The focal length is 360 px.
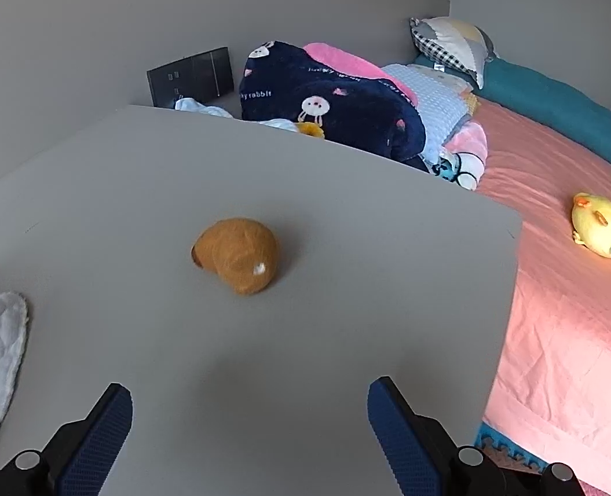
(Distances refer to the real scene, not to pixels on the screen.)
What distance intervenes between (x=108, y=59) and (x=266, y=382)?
18.21 inches

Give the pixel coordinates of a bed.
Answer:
[595,337]

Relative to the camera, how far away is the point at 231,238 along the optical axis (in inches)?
6.79

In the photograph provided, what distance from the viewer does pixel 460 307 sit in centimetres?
18.1

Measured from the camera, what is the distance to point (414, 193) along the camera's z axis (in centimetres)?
26.0

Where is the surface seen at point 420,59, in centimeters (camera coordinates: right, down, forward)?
(58.6, -92.3, 150.0)

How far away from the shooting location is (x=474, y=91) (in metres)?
1.429

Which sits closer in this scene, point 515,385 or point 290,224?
point 290,224

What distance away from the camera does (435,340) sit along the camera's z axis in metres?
0.166

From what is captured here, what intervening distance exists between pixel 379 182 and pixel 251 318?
6.09 inches

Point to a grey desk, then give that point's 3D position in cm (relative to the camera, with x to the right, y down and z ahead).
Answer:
[306,423], at (0.2, 7.1, 13.2)

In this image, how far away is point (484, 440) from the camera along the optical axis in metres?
0.790

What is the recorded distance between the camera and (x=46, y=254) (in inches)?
7.90

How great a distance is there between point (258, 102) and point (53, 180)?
34.4cm

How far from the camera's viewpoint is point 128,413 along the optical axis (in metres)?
0.096

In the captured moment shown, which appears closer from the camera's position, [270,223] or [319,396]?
[319,396]

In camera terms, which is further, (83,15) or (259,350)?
(83,15)

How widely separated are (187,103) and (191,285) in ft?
1.395

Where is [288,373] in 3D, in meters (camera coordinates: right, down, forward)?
(-0.007, 0.055, 0.149)
